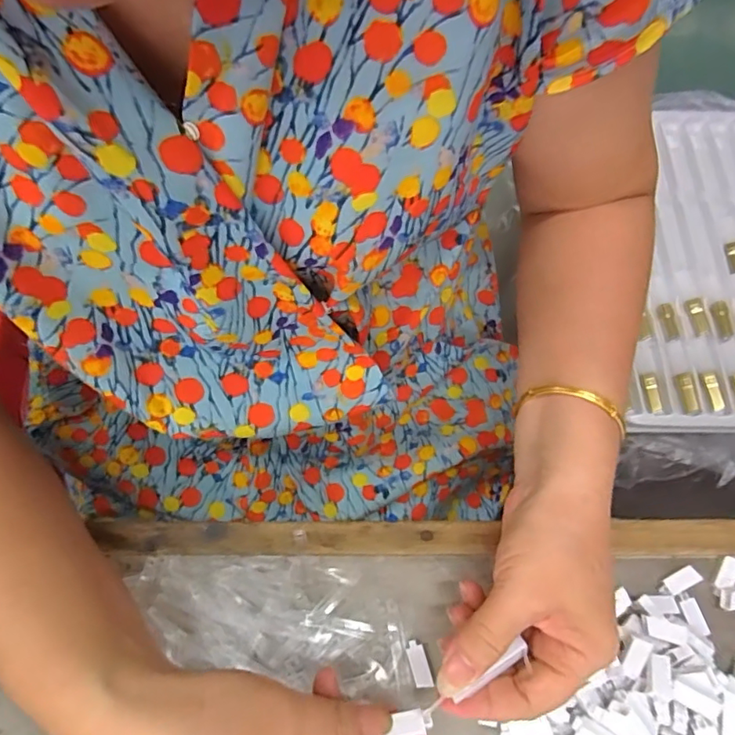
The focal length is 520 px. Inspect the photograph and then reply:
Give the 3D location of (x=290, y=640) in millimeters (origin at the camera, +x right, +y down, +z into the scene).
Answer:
(-44, 157, 300)

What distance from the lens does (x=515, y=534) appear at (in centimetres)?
24.8

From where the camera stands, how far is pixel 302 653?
0.298 m

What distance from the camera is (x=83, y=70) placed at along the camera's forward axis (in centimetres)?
17.4

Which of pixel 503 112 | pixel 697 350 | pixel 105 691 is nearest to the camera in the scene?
pixel 105 691

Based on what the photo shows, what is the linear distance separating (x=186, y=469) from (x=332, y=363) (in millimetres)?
165

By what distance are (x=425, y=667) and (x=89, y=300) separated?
0.870ft

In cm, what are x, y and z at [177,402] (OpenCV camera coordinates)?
(-10.1, 1.9, 27.9)

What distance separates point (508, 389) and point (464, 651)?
23.1 centimetres

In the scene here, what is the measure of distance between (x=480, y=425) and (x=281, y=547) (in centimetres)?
18.0

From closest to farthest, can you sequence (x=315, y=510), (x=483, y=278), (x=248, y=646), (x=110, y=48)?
(x=110, y=48)
(x=248, y=646)
(x=315, y=510)
(x=483, y=278)

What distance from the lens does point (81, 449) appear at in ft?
1.239

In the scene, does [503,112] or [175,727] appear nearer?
[175,727]

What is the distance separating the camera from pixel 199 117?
19.2 cm

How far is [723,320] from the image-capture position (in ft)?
1.829

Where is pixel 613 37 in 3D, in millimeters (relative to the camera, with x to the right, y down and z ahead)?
(95, -127, 201)

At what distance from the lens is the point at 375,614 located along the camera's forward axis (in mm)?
308

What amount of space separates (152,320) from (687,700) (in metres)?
0.334

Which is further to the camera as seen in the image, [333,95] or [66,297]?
[66,297]

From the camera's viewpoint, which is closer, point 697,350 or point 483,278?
point 483,278

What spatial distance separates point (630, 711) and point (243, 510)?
0.263m

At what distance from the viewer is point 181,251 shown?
0.214 metres

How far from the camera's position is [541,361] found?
30.3 centimetres
